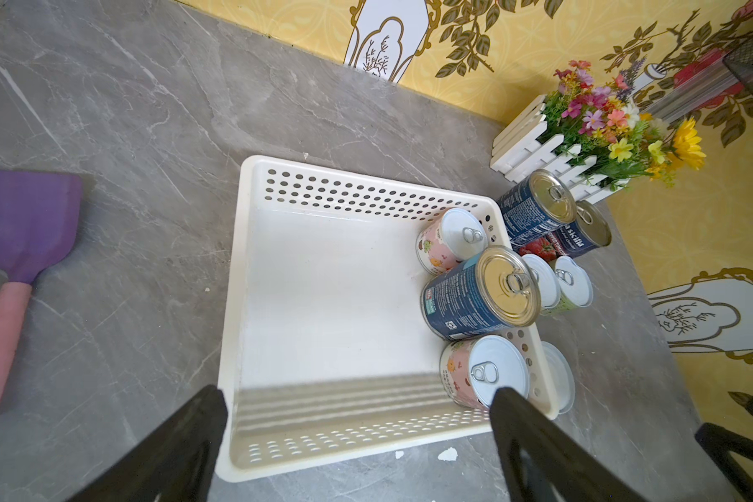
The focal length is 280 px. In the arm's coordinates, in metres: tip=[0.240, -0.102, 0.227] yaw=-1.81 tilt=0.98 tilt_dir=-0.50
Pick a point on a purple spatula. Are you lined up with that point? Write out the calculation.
Purple spatula: at (26, 206)
Going straight down, the gripper lands at: (274, 395)
Gap right in the image ≈ -0.246 m
Gap up in the image ≈ 0.150 m
Image right, in the arm's axes = (cos(yaw), sin(yaw)) = (cos(-1.81), sin(-1.81)) = (-0.237, -0.972)
Image up, in the arm's axes = (-sin(yaw), cos(yaw)) = (0.972, -0.237)
Move = gap right × image right + gap up × image up = -0.246 × (-0.237, -0.972) + 0.150 × (0.972, -0.237) = (0.204, 0.204) m
New position = tip + move = (0.240, -0.102) + (0.204, 0.204) = (0.444, 0.102) m
Length of the move = √(0.204² + 0.204²) = 0.288 m
Lined up (within 0.02 m)? 0.288 ≥ 0.02, so no
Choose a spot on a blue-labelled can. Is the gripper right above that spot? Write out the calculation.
Blue-labelled can: at (481, 298)
Going straight down, the gripper lands at: (274, 395)
Gap right in the image ≈ 0.188 m
Gap up in the image ≈ 0.083 m
Image right, in the arm's axes = (cos(yaw), sin(yaw)) = (cos(-1.81), sin(-1.81)) = (-0.237, -0.972)
Image up, in the arm's axes = (-sin(yaw), cos(yaw)) = (0.972, -0.237)
Move = gap right × image right + gap up × image up = 0.188 × (-0.237, -0.972) + 0.083 × (0.972, -0.237) = (0.036, -0.202) m
New position = tip + move = (0.240, -0.102) + (0.036, -0.202) = (0.276, -0.304) m
Length of the move = √(0.036² + (-0.202)²) = 0.205 m
Lined up (within 0.02 m)? 0.205 ≥ 0.02, so no
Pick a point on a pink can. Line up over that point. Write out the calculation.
Pink can: at (450, 241)
Going straight down, the gripper lands at: (274, 395)
Gap right in the image ≈ 0.199 m
Gap up in the image ≈ 0.168 m
Image right, in the arm's axes = (cos(yaw), sin(yaw)) = (cos(-1.81), sin(-1.81)) = (-0.237, -0.972)
Image up, in the arm's axes = (-sin(yaw), cos(yaw)) = (0.972, -0.237)
Move = gap right × image right + gap up × image up = 0.199 × (-0.237, -0.972) + 0.168 × (0.972, -0.237) = (0.116, -0.233) m
New position = tip + move = (0.240, -0.102) + (0.116, -0.233) = (0.356, -0.335) m
Length of the move = √(0.116² + (-0.233)²) = 0.260 m
Already lined up (within 0.02 m)? 0.260 ≥ 0.02, so no
